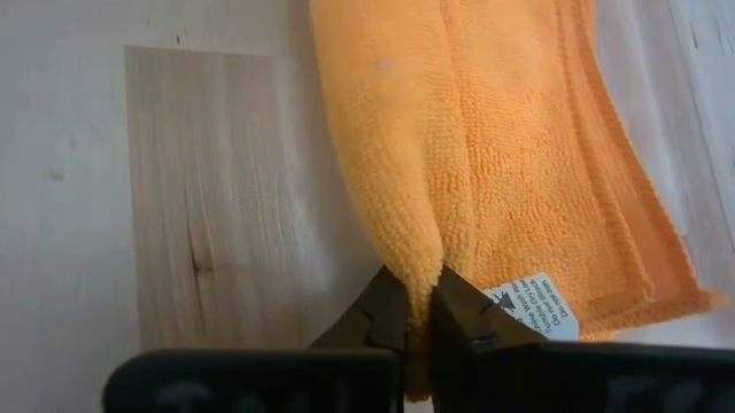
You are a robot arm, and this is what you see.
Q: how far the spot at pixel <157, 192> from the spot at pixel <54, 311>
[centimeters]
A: The vector from the spot at pixel <157, 192> to the spot at pixel <54, 311> has a length of 3.0 centimetres.
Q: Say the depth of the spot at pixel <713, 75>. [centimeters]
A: The scene depth at the spot at pixel <713, 75> is 18.5 centimetres.
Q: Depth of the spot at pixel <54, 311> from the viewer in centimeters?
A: Along the camera's viewing axis, the spot at pixel <54, 311> is 7.4 centimetres out.
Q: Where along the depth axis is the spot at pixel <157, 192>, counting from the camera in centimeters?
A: The spot at pixel <157, 192> has a depth from the camera of 8.5 centimetres.
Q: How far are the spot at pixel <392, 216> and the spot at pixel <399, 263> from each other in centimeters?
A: The spot at pixel <392, 216> and the spot at pixel <399, 263> sit about 1.3 centimetres from each other.
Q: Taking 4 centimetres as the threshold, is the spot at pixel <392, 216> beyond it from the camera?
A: Yes
